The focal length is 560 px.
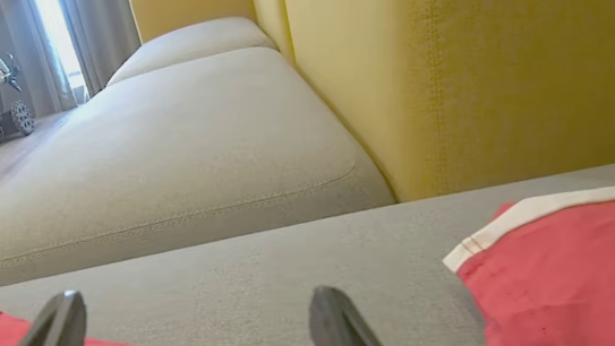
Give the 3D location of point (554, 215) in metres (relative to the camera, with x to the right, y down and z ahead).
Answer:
(0.108, 0.020, 0.275)

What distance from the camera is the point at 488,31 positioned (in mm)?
540

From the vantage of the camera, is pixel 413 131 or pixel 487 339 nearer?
pixel 487 339

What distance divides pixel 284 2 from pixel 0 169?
1696 mm

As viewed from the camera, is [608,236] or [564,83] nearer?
[608,236]

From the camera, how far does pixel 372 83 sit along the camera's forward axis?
68.9 cm

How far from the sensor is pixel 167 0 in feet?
9.156

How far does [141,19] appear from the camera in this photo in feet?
9.314

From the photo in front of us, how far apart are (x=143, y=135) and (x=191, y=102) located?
18.1cm

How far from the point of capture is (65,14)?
3468 mm

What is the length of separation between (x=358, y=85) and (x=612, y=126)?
29.0 cm

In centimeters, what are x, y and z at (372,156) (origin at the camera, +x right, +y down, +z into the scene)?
(7.7, -1.8, 74.2)

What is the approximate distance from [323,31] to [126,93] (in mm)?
540

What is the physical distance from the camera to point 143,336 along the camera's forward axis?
0.301m

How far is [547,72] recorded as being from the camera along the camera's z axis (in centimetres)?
55.4

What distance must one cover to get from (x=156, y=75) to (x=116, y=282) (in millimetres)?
1162

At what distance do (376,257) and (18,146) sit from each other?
301.7cm

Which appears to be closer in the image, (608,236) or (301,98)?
(608,236)

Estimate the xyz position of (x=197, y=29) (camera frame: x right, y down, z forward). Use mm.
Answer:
(-466, -599, 2417)

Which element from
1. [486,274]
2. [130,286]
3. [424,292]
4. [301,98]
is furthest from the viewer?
[301,98]

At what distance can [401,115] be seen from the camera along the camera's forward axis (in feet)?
2.026

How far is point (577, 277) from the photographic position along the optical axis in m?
0.234

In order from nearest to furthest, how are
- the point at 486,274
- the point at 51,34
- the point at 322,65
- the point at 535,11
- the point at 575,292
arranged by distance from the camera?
1. the point at 575,292
2. the point at 486,274
3. the point at 535,11
4. the point at 322,65
5. the point at 51,34
